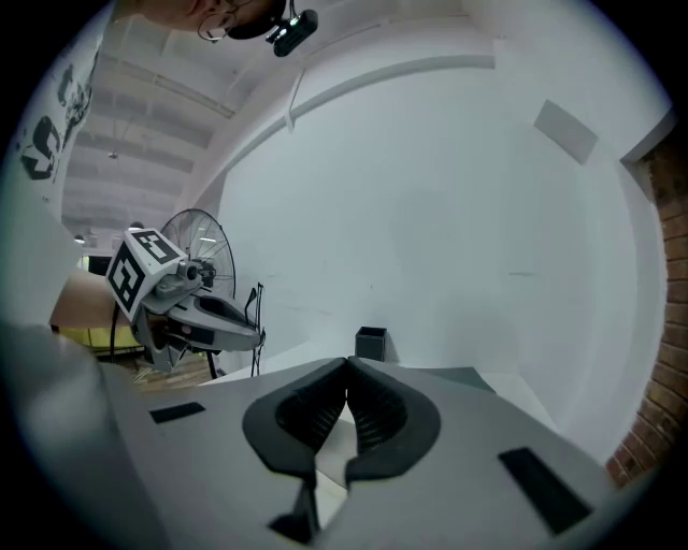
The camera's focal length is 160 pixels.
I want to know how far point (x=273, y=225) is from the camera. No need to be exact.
90 cm.
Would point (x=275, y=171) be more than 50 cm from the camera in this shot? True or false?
True.
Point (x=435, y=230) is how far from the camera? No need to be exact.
48 cm.
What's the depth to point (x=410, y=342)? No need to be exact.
51 cm.
